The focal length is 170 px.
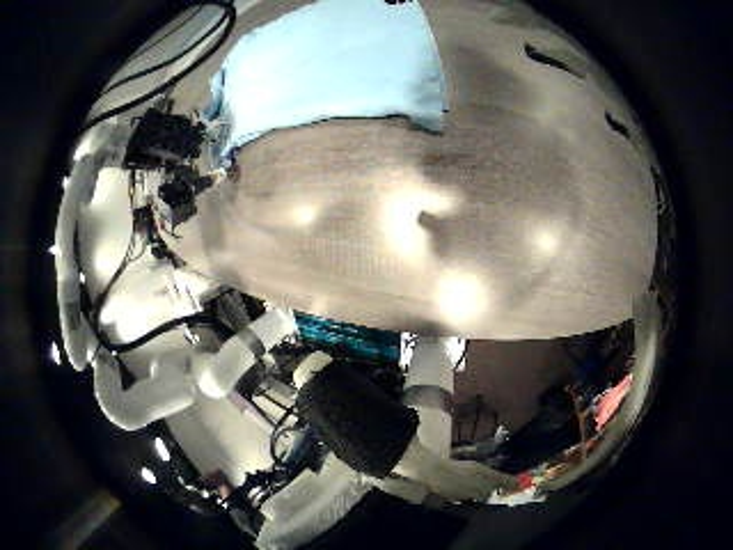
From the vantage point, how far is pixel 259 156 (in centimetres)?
25.0

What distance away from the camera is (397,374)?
0.422 meters

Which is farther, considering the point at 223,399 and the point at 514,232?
the point at 223,399

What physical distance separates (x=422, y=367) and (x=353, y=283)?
0.674 ft

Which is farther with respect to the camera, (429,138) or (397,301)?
(397,301)

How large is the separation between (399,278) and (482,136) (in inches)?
8.22

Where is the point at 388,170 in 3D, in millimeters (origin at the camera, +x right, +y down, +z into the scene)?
(34, -122, 191)

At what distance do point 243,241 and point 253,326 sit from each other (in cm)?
24.5

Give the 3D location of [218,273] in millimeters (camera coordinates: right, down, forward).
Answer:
(-459, 11, 464)

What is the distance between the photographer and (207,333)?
118.4 centimetres

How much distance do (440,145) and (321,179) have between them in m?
0.163

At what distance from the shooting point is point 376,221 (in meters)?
0.222

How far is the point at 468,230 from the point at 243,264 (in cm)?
46.1

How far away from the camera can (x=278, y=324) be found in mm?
475

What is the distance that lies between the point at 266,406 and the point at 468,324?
495.2 cm

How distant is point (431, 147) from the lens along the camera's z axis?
163mm

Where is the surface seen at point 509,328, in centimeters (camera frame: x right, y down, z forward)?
(22.4, 8.7, 19.9)

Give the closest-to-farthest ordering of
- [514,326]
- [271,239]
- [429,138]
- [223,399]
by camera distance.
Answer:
[429,138]
[514,326]
[271,239]
[223,399]

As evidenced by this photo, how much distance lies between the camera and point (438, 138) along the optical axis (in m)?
0.155

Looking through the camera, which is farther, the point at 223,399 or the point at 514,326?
the point at 223,399

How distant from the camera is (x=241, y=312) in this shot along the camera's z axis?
1.250 m

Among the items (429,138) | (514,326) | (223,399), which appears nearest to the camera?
(429,138)

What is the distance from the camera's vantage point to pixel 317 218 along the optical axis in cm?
25.4
